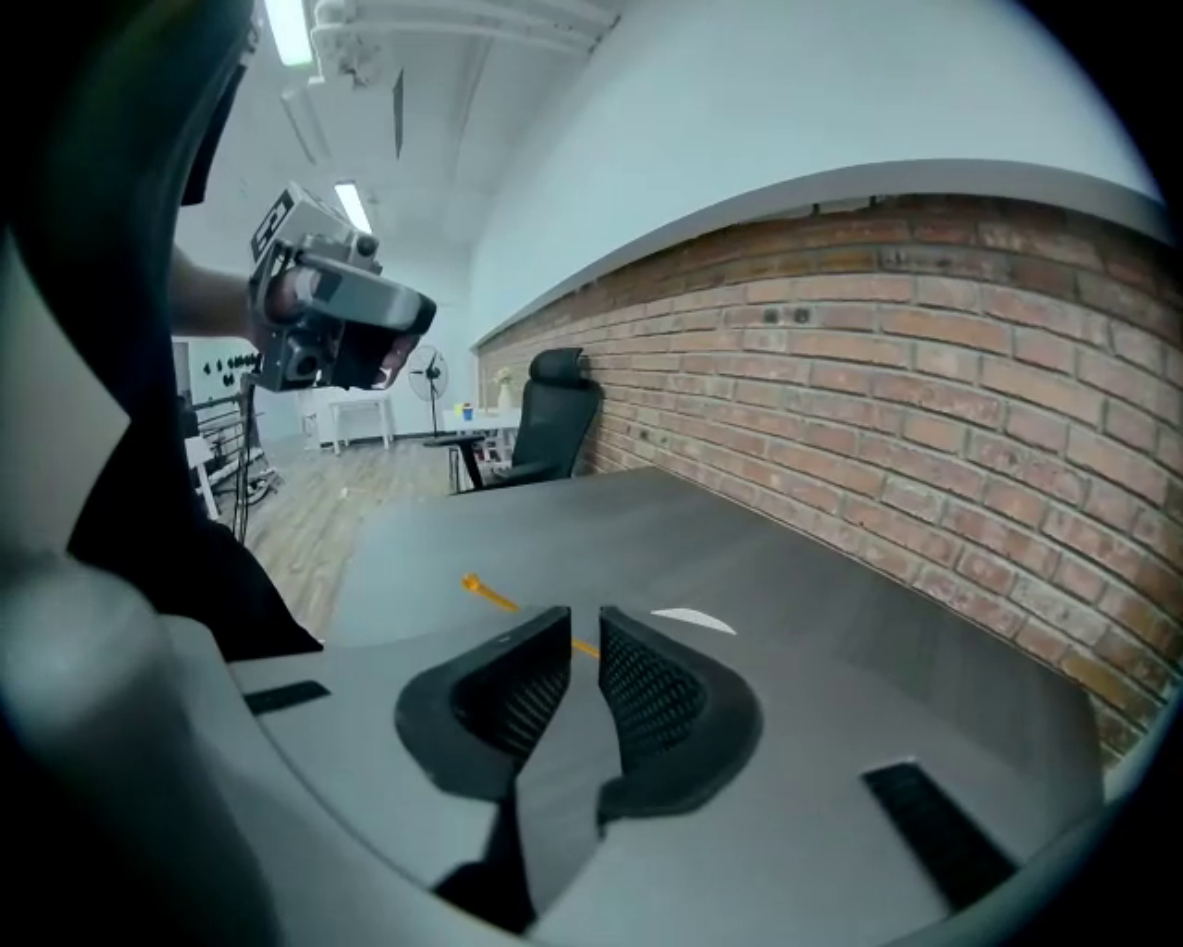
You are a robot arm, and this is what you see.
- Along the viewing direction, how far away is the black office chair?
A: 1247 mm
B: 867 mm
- A
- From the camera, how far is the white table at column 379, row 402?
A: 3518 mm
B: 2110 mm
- A
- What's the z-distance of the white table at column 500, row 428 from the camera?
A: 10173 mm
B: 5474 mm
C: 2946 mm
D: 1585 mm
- D
